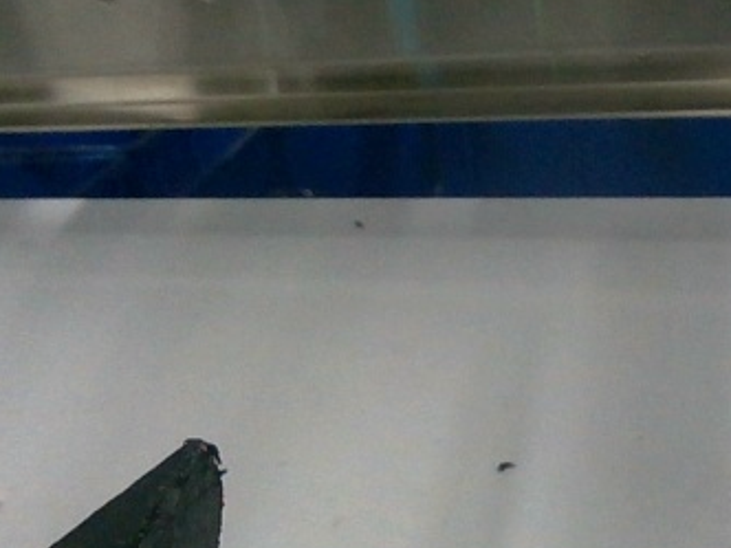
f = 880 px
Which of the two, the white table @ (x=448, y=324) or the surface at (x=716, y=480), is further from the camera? the white table @ (x=448, y=324)
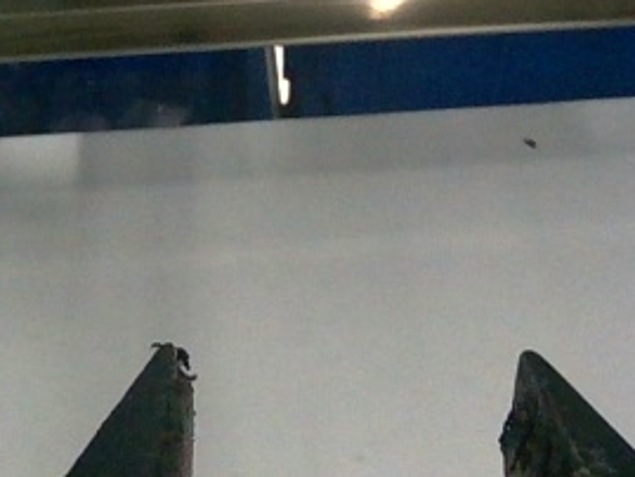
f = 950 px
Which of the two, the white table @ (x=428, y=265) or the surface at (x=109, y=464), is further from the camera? the white table @ (x=428, y=265)
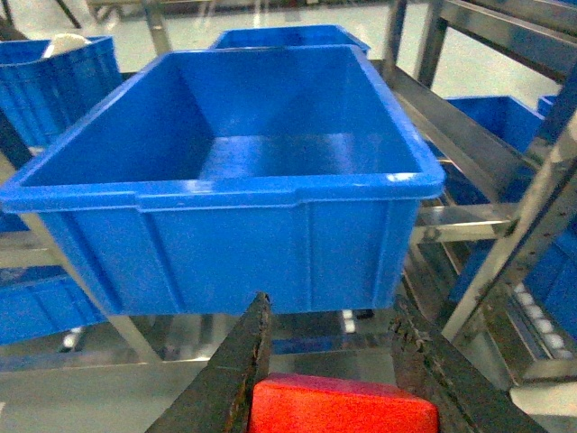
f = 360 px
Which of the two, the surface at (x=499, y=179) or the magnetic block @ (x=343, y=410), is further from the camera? the surface at (x=499, y=179)
